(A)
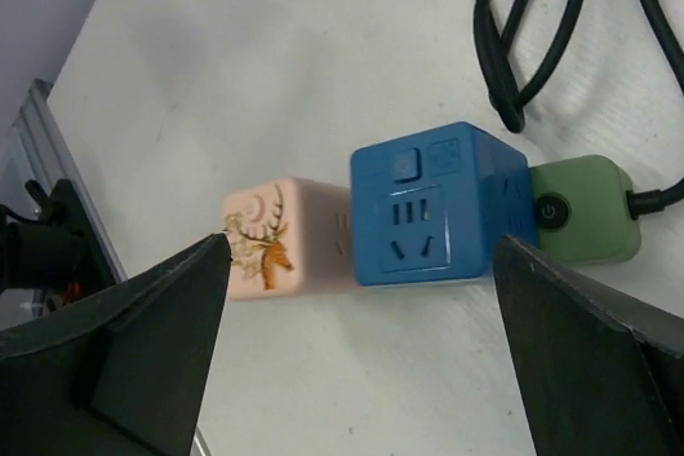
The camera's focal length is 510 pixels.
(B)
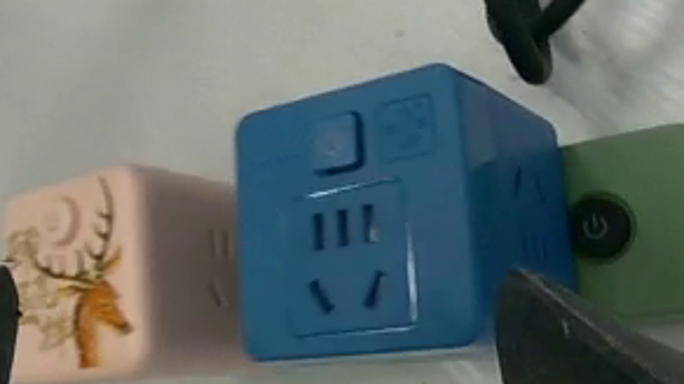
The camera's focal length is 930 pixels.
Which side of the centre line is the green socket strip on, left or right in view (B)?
right
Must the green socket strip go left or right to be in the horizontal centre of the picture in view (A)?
left
